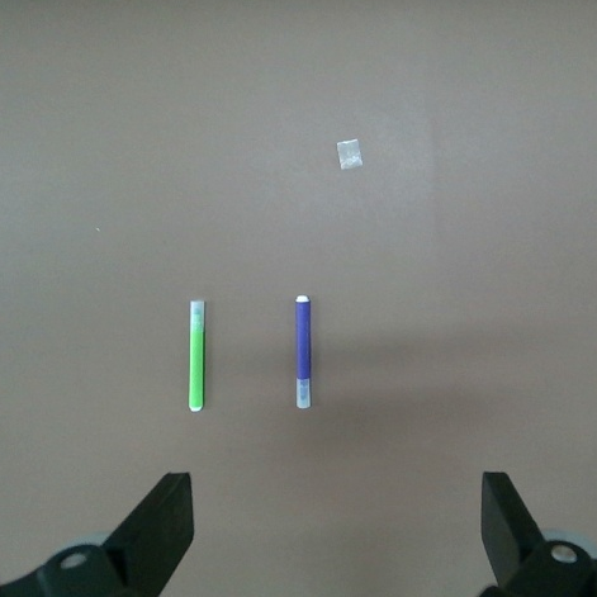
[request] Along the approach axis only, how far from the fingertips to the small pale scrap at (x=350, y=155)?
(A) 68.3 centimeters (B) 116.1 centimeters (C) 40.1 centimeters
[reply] C
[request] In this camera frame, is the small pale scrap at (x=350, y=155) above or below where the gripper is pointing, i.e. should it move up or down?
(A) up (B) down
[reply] A
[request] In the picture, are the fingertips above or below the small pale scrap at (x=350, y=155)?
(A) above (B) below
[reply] B
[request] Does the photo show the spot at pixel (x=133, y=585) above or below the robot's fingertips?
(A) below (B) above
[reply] A
